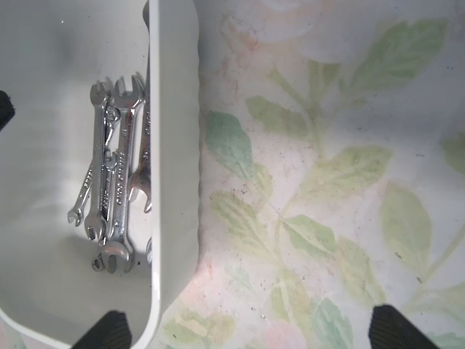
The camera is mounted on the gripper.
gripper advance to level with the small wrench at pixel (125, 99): 159 millimetres.
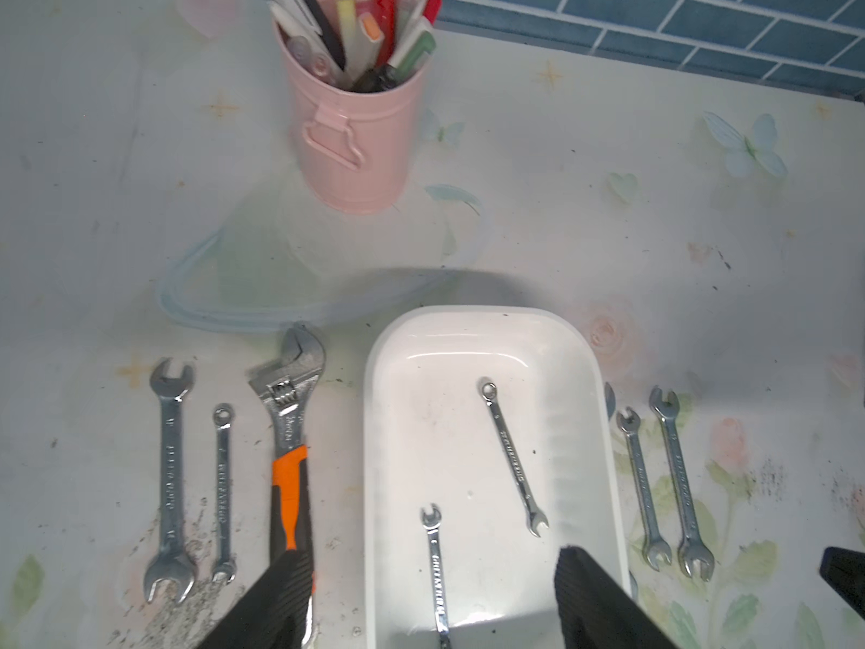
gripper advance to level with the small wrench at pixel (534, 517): 136 millimetres.
